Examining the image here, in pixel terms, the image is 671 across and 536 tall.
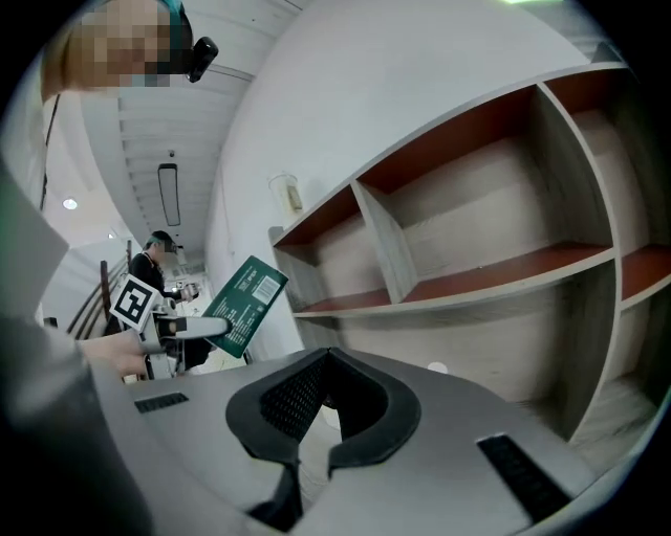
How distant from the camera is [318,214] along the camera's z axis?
1.054 feet

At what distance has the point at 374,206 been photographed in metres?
0.25

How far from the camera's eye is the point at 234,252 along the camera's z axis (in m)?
1.16

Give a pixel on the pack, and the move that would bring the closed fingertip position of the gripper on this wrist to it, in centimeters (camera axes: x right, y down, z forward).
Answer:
(243, 305), offset (-14.1, 0.9, 12.3)

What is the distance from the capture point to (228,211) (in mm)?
1154

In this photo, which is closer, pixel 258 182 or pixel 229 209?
pixel 258 182

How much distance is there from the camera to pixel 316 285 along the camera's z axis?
1.668 ft

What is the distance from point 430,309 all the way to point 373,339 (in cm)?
18.8

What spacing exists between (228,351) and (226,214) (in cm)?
139.6

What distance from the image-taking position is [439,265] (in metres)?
0.28

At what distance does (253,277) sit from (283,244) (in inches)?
8.53

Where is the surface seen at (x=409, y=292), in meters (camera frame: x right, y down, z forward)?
(0.125, 0.045, 0.253)

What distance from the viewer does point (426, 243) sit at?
0.941 feet

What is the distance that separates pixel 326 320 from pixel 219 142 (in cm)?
211.5

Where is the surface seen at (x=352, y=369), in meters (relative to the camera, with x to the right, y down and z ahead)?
(0.009, 0.057, 0.079)

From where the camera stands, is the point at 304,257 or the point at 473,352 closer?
the point at 473,352

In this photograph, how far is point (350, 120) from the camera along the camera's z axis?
33.0 cm

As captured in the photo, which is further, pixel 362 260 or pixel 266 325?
pixel 266 325
